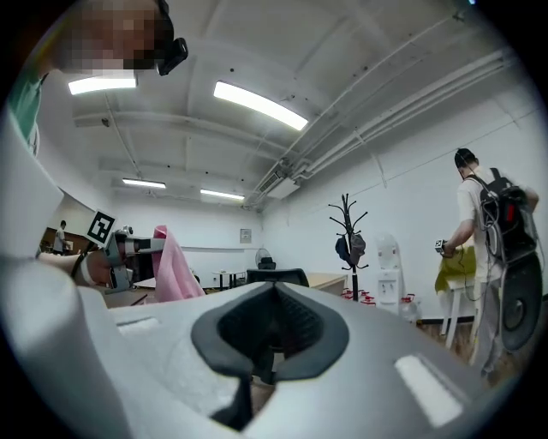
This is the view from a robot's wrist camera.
Operator: How far is the surface at [211, 133] away from the surface at [362, 223]?
Robot: 3.4 m
Operator: How far from the camera would you say the surface at [192, 155] is?
Robot: 2.7 m
Operator: For this image, determine the depth of the surface at [305, 225].
Robot: 3.3 m
Operator: Which one is deeper in the image, the surface at [362, 223] or the surface at [306, 252]?
Robot: The surface at [306, 252]
Operator: what depth is the surface at [211, 133] at
Robot: 2.2 m
Operator: What distance is the surface at [298, 205] from the camera at?
Robot: 3.6 m
Operator: How far are the surface at [306, 252] and the surface at [306, 144] from each other?
Robot: 2.6 m
